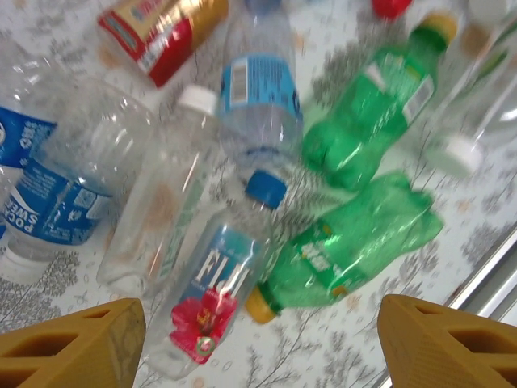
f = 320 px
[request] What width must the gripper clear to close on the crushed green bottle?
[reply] 5.7 centimetres.
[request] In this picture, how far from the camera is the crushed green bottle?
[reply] 22.9 centimetres.
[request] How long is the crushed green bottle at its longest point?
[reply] 14.7 centimetres.
